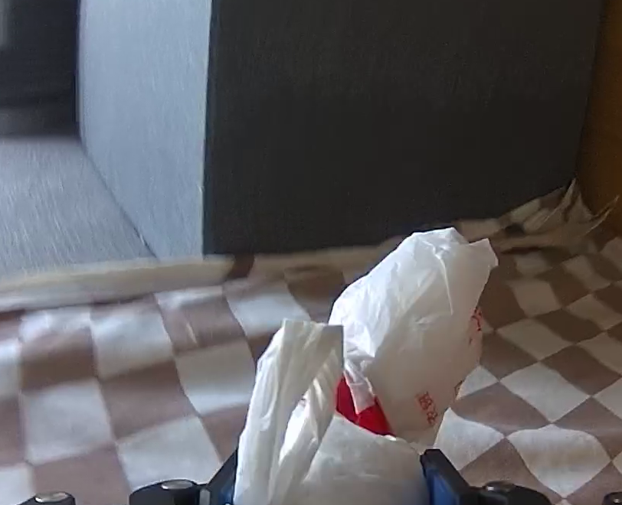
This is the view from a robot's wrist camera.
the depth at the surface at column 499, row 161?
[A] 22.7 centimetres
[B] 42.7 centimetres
B

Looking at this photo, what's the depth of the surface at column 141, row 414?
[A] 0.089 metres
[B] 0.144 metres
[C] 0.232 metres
C

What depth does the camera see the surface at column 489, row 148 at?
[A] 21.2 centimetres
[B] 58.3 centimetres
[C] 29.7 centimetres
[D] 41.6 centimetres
D

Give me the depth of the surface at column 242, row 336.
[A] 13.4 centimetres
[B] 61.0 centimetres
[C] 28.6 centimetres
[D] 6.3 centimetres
C

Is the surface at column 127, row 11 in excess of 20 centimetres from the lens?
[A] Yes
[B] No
A

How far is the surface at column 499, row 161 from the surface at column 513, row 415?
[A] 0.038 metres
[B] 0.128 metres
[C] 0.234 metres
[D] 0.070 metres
C

